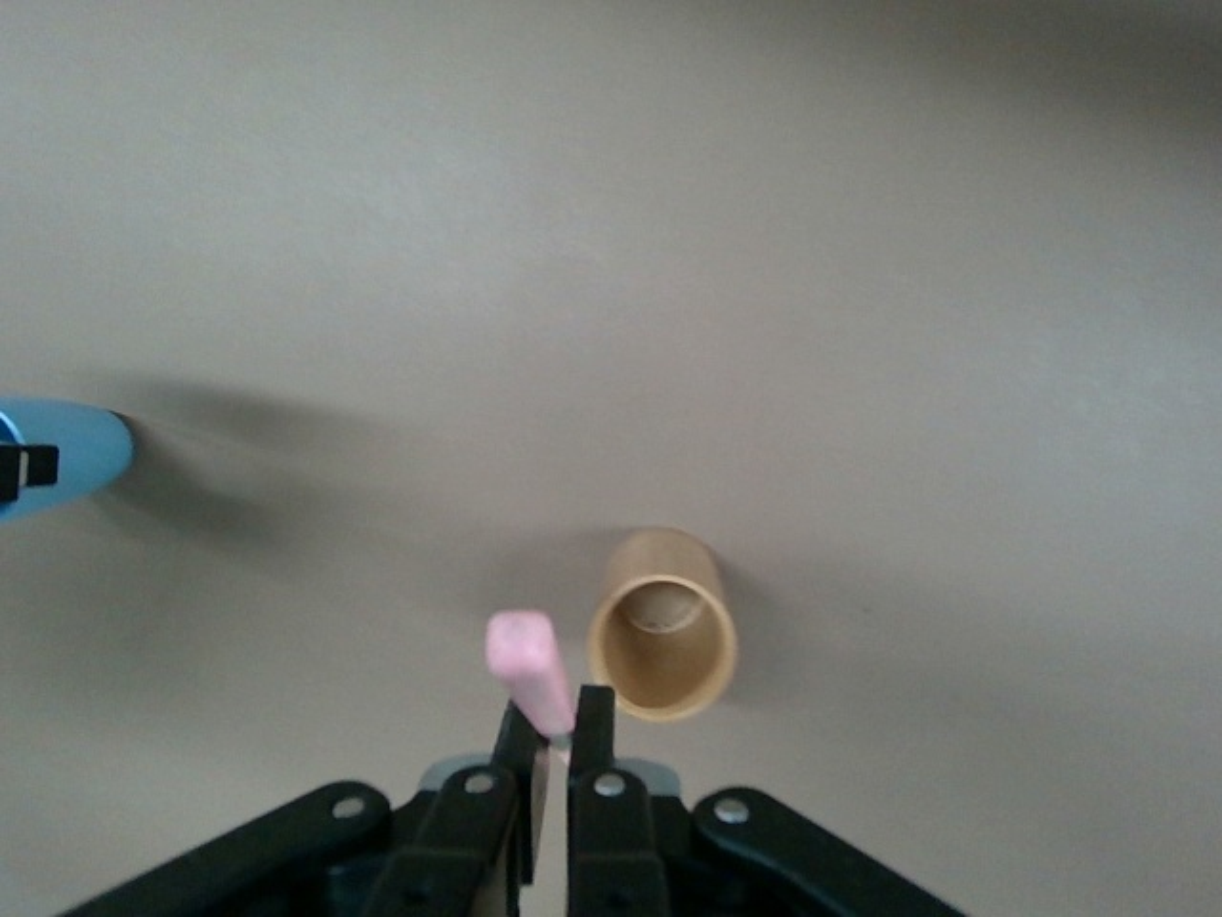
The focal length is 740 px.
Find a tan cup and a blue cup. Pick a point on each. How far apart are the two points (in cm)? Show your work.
Tan cup: pixel (663, 640), depth ≈ 50.2 cm
Blue cup: pixel (90, 438), depth ≈ 49.0 cm
Offset across the image ≈ 40.8 cm
Depth offset = 50.2 - 49.0 = 1.2 cm
Total distance = √(offset across the image² + depth offset²) = √(40.8² + 1.2²) = 40.8 cm
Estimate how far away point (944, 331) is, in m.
0.491
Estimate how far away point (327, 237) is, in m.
0.507
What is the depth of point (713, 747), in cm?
54.1
